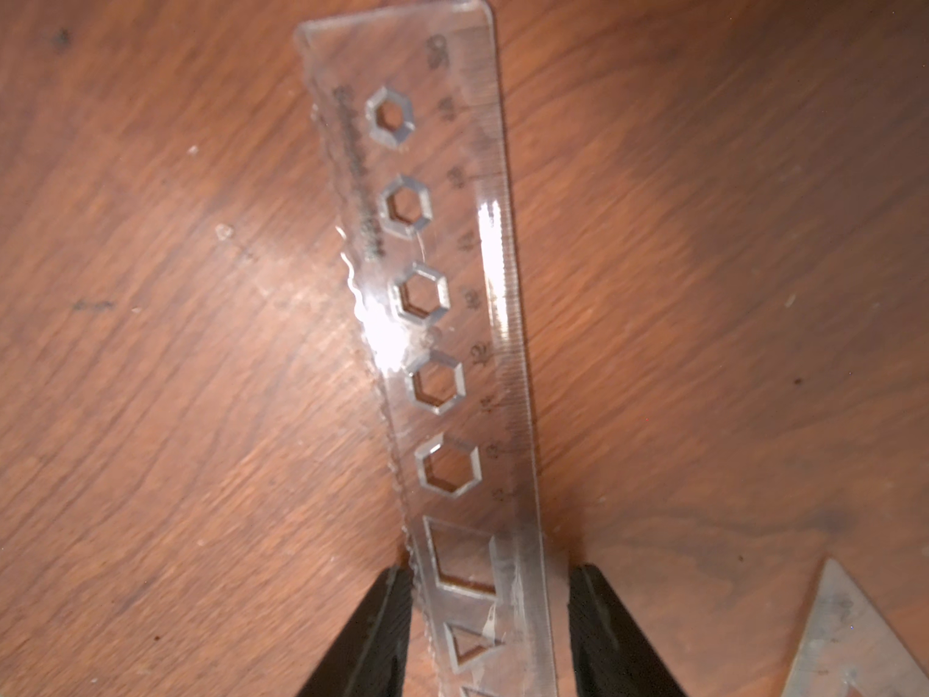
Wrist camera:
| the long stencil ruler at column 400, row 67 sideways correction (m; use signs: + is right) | -0.017 |
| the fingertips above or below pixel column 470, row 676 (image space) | above |
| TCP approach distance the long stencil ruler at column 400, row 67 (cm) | 1.8 |
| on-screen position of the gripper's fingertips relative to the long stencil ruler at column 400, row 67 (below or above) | below |
